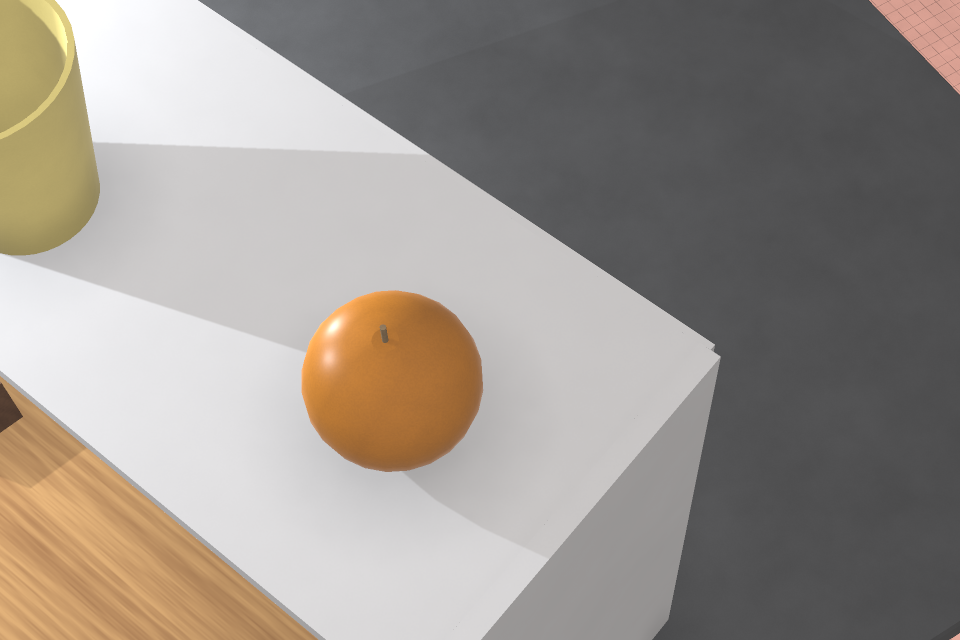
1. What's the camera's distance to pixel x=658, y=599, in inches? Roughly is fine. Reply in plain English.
About 36 in from the camera.
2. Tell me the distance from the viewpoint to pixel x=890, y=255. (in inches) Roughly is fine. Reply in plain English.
43 in or so.
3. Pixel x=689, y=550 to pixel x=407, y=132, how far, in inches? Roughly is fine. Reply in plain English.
That's roughly 15 in.
